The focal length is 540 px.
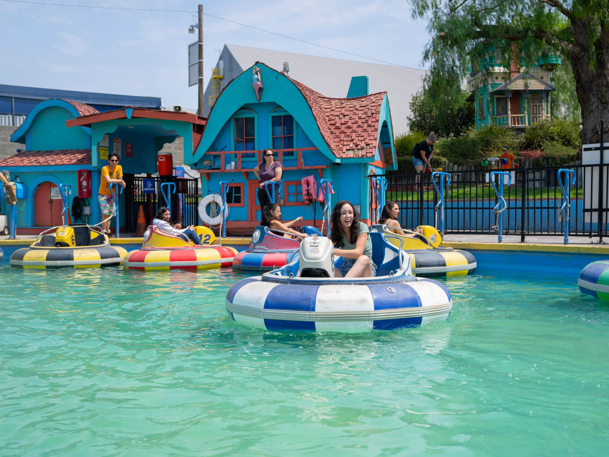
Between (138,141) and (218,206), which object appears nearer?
(218,206)

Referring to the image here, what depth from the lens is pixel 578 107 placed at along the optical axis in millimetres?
22977

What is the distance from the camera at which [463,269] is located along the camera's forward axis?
9921mm

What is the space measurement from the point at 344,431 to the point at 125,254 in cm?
993

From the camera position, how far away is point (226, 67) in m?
34.0

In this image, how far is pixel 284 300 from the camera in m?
5.64

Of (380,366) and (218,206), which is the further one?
(218,206)

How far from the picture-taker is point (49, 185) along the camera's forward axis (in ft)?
60.5

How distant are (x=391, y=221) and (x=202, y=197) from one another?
8.34 metres

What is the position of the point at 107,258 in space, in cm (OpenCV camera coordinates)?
(-431, 65, 1197)

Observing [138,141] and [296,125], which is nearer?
[296,125]

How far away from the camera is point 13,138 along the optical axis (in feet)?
65.0

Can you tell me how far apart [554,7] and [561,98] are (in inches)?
275

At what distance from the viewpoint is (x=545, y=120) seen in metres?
32.0

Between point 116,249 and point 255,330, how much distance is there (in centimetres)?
744

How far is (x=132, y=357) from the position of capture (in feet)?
16.5

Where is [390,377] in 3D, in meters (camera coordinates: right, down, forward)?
(0.69, 1.20, 4.37)

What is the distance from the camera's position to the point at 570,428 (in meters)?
3.37

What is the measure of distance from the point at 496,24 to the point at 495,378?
16.1 metres

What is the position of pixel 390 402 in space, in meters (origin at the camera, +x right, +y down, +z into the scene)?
(0.61, 1.23, 3.85)

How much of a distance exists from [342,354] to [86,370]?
7.35ft

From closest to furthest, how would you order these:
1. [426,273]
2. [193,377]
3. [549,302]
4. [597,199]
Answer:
[193,377], [549,302], [426,273], [597,199]

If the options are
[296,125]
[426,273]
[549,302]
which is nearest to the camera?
[549,302]
